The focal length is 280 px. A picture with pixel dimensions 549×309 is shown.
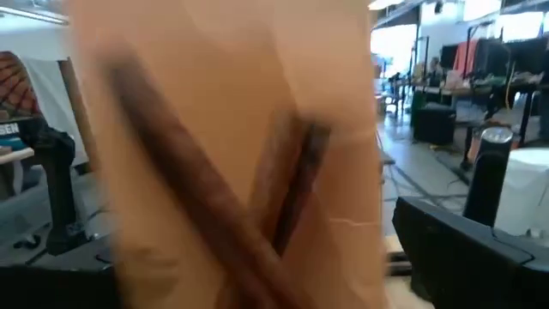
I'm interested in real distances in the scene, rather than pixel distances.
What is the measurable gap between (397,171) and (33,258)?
392.9 centimetres

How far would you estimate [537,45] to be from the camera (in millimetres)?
3518

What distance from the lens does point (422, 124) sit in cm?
459.1

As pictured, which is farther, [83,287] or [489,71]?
[489,71]

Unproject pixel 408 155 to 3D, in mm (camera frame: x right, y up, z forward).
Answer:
(2025, 2, 4100)

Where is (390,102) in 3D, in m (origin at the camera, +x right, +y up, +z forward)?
(2.272, 1.023, 5.302)

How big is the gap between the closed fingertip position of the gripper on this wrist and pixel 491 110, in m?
5.051

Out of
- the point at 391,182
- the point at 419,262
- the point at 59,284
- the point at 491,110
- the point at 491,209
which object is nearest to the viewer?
the point at 59,284

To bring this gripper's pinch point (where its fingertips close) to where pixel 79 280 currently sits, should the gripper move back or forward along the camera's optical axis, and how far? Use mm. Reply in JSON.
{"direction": "back", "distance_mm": 57}

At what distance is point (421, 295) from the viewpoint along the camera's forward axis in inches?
25.44

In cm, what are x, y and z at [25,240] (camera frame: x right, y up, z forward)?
(-220.9, -75.9, 245.6)

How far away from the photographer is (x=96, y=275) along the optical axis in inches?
2.20

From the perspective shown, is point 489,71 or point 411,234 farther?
point 489,71

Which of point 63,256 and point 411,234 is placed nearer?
point 63,256

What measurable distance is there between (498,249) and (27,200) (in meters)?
2.727

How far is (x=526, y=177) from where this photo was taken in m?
1.992

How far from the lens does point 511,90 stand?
374.6cm

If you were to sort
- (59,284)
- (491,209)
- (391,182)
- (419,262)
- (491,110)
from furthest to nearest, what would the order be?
(491,110)
(391,182)
(491,209)
(419,262)
(59,284)

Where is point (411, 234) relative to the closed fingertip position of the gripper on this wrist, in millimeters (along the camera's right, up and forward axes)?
(38, -9, -13)

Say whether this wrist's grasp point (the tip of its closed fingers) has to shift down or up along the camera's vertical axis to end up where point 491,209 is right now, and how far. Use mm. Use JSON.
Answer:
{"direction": "down", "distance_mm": 252}

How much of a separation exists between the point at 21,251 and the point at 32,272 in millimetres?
3335

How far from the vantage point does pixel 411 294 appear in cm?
65.2

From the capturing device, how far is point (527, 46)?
357.9 cm

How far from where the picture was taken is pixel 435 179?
10.706ft

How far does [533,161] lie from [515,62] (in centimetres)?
252.6

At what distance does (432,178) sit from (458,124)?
173.9 centimetres

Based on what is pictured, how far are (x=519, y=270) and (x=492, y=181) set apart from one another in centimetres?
168.2
